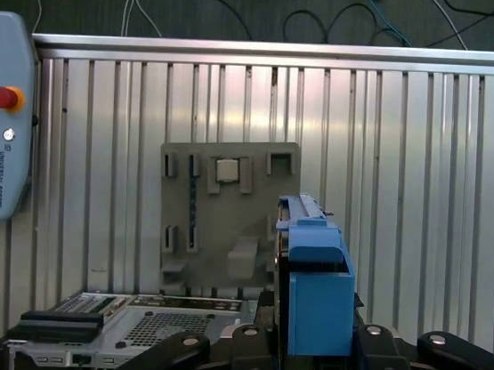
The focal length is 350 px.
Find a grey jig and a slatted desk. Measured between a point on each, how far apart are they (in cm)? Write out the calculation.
Grey jig: pixel (231, 222), depth: about 53.0 cm
Slatted desk: pixel (426, 177), depth: about 54.3 cm
Difference in the image plane: about 30.6 cm
Depth difference = 54.3 - 53.0 = 1.3 cm
Straight-line distance = sqrt(difference in the image plane^2 + depth difference^2) = sqrt(30.6^2 + 1.3^2) = 30.6 cm
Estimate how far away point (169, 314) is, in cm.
46.5
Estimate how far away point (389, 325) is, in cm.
54.1
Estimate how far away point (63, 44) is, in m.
0.535
